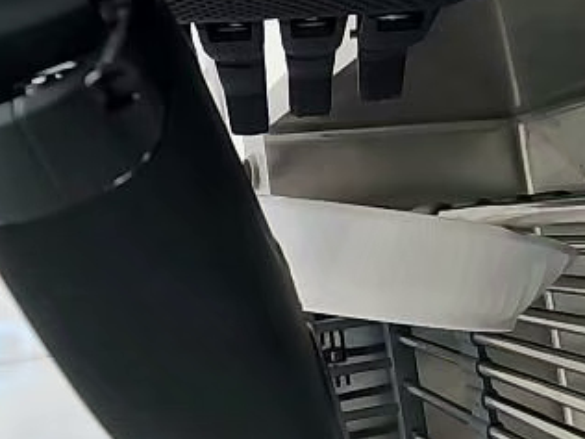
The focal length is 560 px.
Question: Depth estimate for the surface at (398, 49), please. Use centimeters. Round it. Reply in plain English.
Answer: The distance from the camera to the surface at (398, 49) is 14cm.

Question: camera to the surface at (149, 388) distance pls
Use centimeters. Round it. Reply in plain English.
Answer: The camera is separated from the surface at (149, 388) by 7cm.

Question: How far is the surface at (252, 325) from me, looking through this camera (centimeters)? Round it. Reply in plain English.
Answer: The distance from the camera to the surface at (252, 325) is 7cm.

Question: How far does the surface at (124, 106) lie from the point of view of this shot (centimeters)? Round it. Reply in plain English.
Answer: The camera is separated from the surface at (124, 106) by 5cm.

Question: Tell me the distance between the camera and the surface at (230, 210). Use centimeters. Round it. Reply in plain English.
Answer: From the viewpoint of this photo, the surface at (230, 210) is 6cm away.

